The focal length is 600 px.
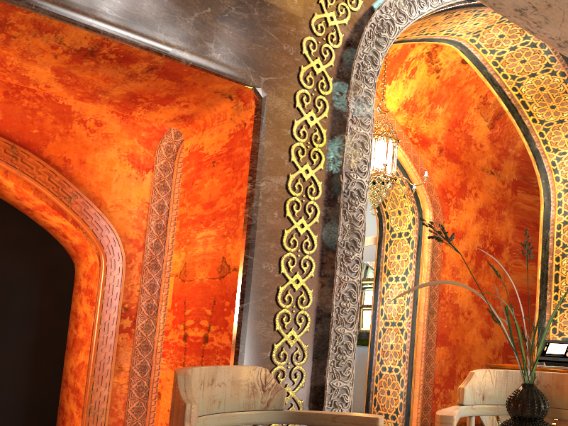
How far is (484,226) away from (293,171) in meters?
6.34

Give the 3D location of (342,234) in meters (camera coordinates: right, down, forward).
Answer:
(0.36, 0.14, 3.88)

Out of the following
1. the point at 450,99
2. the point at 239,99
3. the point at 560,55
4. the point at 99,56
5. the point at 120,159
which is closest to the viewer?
the point at 99,56

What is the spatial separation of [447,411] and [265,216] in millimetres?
1769

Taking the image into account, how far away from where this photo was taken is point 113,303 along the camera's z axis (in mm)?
6403

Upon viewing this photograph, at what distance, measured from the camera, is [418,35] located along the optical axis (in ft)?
18.9

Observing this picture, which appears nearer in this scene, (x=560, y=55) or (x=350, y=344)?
(x=350, y=344)

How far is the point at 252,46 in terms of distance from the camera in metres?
3.82

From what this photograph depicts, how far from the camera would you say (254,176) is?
3740mm

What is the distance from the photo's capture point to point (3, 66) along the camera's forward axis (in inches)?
158

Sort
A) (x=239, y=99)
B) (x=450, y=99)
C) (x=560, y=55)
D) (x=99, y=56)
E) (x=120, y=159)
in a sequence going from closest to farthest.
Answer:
1. (x=99, y=56)
2. (x=239, y=99)
3. (x=560, y=55)
4. (x=120, y=159)
5. (x=450, y=99)

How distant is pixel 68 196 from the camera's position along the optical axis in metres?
6.36

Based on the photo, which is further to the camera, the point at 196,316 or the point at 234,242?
the point at 196,316

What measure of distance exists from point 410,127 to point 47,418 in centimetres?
568

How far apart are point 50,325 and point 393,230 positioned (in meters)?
4.76

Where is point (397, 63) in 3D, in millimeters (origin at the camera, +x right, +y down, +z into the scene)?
(1471, -2009, 8241)

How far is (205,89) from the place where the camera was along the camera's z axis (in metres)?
3.93

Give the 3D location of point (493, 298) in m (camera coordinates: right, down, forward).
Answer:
(3.36, 1.35, 9.30)

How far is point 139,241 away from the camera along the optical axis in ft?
21.8

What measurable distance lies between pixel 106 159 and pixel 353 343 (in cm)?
374

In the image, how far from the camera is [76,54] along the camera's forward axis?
3690mm

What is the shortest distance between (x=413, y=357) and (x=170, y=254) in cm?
379

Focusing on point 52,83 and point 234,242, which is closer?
point 234,242
